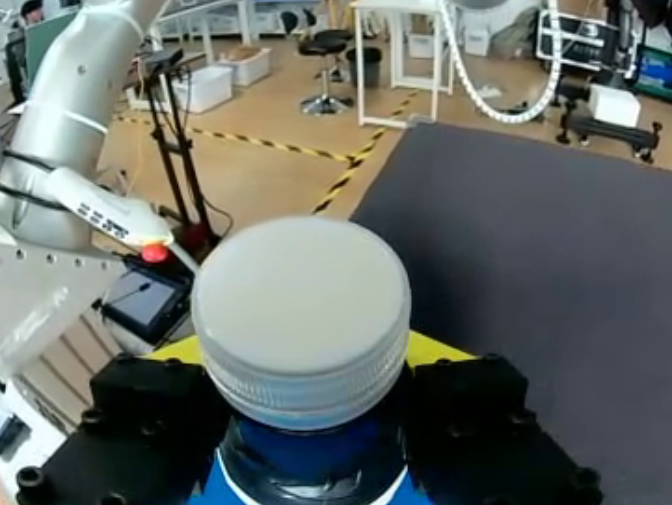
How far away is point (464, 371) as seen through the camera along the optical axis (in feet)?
0.278

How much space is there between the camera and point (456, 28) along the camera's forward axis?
3224 mm

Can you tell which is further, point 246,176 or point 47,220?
point 246,176

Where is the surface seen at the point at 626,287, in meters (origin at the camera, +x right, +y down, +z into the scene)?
(0.278, 0.047, 0.304)

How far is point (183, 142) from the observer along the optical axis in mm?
1197

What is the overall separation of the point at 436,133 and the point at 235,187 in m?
1.414

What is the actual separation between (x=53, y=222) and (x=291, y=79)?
111.51 inches

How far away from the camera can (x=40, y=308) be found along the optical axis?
1.099ft

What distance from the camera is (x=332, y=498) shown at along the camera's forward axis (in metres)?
0.092

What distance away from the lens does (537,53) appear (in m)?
2.848

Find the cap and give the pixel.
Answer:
(302, 317)

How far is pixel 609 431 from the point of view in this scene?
214mm

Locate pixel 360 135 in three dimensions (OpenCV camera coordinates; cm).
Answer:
(13.5, -64.0, 209.2)

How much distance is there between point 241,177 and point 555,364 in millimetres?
1776

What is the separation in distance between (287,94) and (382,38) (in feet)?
4.529

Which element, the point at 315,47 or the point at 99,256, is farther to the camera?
the point at 315,47

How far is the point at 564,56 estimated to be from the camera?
255.1cm

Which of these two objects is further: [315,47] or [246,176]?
[315,47]
